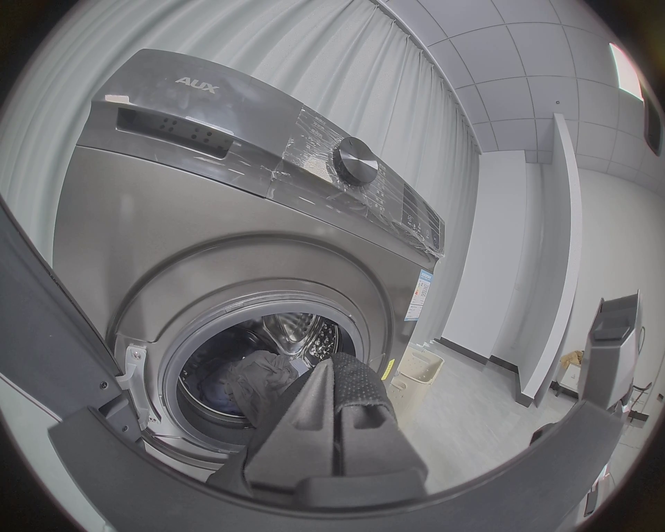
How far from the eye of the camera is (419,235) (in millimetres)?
296

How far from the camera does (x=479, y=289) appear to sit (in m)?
1.825

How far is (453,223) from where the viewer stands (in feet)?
5.267

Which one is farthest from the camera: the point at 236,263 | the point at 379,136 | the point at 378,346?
the point at 379,136

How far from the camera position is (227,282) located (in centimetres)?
16.9

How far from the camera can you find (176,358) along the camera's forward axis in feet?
0.466

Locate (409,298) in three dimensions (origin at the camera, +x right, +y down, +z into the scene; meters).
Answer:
(0.151, 0.065, 0.336)

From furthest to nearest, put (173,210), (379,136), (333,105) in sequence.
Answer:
(379,136), (333,105), (173,210)

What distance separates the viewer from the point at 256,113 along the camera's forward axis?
13.1 cm

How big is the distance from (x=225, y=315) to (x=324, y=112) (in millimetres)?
922

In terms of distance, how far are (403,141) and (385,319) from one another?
1.192 meters

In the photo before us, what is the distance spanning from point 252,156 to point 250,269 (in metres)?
0.111

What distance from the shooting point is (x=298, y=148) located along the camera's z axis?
0.521 feet

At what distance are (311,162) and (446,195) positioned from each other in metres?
1.744

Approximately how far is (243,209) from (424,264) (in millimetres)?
331

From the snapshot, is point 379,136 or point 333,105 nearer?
point 333,105

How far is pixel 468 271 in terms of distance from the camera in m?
1.965

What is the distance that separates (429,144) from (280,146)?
5.118 feet

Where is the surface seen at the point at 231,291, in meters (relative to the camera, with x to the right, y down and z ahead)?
(-0.106, 0.027, 0.173)

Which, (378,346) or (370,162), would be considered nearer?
(370,162)

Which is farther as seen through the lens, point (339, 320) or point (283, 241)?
point (339, 320)

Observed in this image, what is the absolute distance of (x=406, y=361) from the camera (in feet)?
3.009

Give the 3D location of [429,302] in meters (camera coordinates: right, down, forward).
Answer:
(0.952, 0.363, 1.617)
